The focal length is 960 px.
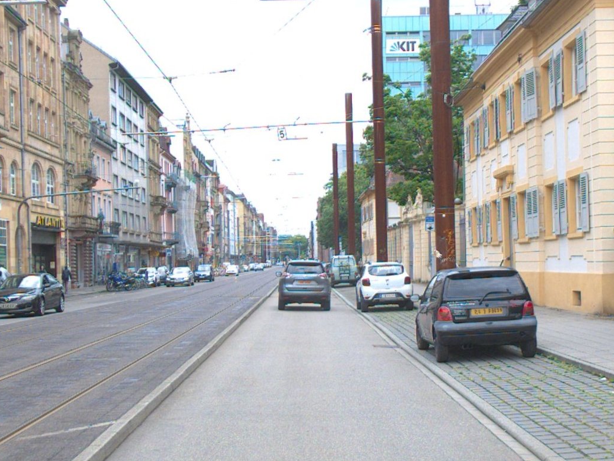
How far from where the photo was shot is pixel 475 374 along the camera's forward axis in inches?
518

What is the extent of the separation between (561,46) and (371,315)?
9.23 metres

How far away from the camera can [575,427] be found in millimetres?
8631

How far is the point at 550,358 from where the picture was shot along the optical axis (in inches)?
565

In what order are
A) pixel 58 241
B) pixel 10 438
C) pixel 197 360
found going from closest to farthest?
pixel 10 438 → pixel 197 360 → pixel 58 241

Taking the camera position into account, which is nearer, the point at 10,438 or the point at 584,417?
the point at 10,438

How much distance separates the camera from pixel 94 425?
338 inches

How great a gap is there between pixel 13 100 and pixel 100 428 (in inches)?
2050

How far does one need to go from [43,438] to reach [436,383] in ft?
19.7

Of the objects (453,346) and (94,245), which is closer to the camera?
(453,346)

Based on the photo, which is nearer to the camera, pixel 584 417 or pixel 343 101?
pixel 584 417

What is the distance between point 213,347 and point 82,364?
3.02m

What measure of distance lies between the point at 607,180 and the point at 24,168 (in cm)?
4325

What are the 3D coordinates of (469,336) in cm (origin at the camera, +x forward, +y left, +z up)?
(1465, -249, -155)

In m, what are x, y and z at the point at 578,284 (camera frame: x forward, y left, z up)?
(23.58, -6.69, -1.26)

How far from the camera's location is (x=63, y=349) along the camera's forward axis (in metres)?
16.9

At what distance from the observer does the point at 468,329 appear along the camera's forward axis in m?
14.6

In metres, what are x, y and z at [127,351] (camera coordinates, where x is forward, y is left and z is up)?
(16.68, 3.12, -2.00)

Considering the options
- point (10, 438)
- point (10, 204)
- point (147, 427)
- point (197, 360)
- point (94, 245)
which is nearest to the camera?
point (10, 438)

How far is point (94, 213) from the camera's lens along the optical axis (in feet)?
254

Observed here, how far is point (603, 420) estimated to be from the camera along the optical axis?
889 centimetres

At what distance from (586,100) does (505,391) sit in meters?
13.1

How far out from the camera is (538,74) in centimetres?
2695
